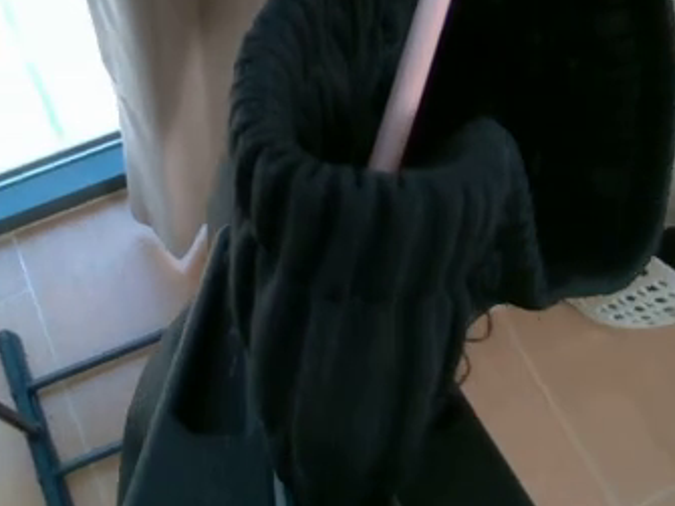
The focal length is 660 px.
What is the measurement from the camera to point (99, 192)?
1.314 metres

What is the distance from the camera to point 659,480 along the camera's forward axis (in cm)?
130.0

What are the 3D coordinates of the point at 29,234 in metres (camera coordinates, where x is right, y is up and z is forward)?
(-0.624, 0.038, 1.261)

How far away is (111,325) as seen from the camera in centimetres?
122.2

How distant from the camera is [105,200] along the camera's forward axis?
4.325 feet

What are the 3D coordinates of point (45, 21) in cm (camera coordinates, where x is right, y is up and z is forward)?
(-46.8, 37.4, 100.4)

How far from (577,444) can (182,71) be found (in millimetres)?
998

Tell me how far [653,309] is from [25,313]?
44.51 inches

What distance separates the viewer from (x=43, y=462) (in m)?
1.081

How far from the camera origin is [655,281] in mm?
1106

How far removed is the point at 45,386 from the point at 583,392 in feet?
3.380

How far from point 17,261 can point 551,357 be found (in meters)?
1.076

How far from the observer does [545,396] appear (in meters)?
1.326

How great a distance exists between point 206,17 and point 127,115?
0.162m

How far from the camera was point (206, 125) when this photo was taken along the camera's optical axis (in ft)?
3.198

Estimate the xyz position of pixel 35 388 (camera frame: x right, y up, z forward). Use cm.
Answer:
(-55.4, -24.9, 113.8)

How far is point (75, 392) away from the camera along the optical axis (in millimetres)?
1165

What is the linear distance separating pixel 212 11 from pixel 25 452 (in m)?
0.832
